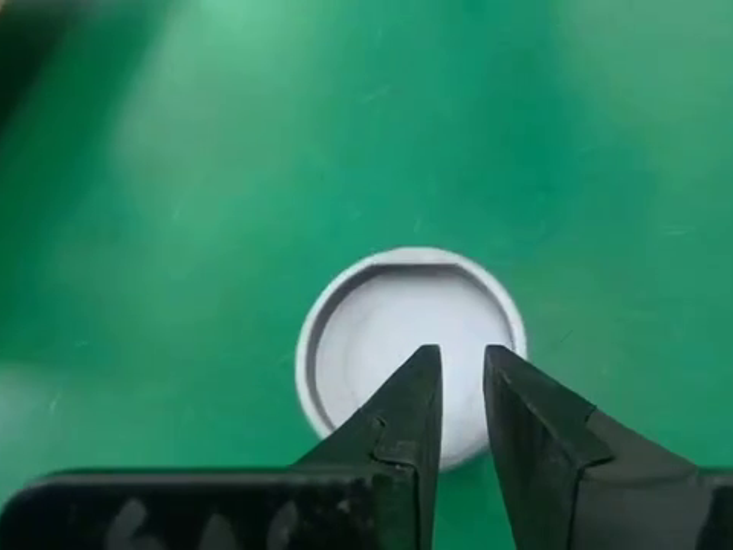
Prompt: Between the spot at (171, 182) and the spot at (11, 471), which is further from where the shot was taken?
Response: the spot at (171, 182)

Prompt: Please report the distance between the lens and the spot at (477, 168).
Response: 7.5 inches

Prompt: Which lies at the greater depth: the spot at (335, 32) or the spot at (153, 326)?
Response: the spot at (335, 32)

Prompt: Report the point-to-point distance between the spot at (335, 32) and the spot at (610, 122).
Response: 5.3 inches

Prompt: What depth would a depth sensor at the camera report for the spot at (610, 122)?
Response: 7.4 inches

